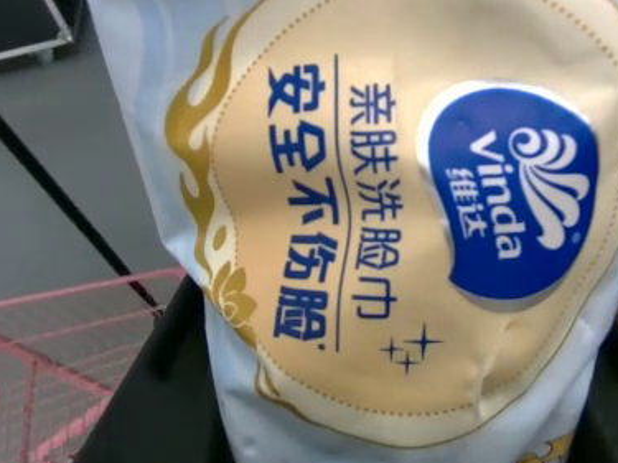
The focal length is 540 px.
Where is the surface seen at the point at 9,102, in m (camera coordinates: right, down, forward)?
(-1.219, -0.522, 2.274)

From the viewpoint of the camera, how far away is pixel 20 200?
6.408ft

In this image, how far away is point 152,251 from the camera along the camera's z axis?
171.1 centimetres

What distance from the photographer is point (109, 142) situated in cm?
206.5

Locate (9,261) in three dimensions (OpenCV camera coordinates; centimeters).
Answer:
(-96.4, 9.8, 179.1)

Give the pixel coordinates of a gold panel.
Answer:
(412, 196)

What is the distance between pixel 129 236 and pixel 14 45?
1.081 meters

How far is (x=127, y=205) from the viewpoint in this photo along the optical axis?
185.7 centimetres

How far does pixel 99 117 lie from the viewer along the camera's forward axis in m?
2.160

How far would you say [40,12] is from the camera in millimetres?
2195

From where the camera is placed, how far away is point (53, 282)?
169.9 centimetres

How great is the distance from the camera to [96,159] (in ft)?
6.622

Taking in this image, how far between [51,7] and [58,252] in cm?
106.4
